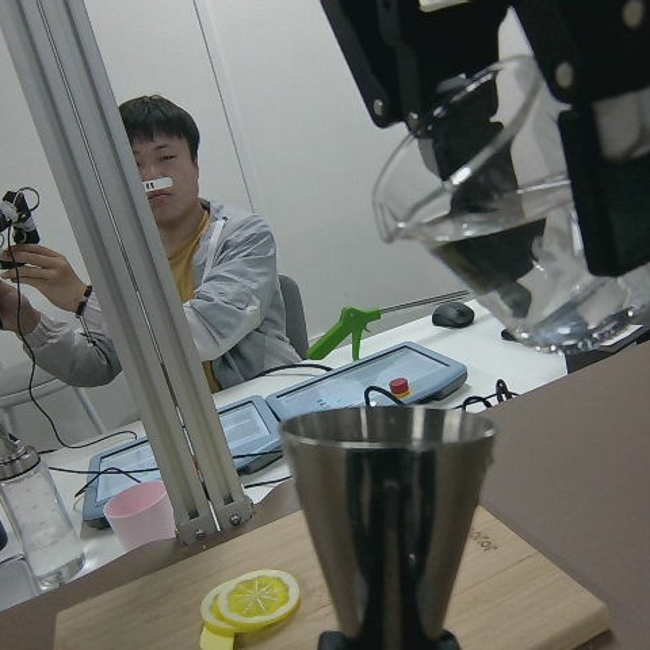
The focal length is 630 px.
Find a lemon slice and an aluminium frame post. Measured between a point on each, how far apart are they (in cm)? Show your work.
Lemon slice: pixel (257, 599), depth: about 43.6 cm
Aluminium frame post: pixel (48, 33), depth: about 46.4 cm
Difference across the image: about 43.6 cm
Depth difference = 46.4 - 43.6 = 2.8 cm
Distance = sqrt(difference across the image^2 + depth difference^2) = sqrt(43.6^2 + 2.8^2) = 43.7 cm
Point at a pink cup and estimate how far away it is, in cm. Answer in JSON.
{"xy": [138, 513], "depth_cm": 70.7}
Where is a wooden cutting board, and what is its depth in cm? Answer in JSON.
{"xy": [513, 601], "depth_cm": 39.1}
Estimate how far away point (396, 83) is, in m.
0.195
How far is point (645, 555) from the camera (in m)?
0.422
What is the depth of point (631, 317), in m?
0.182
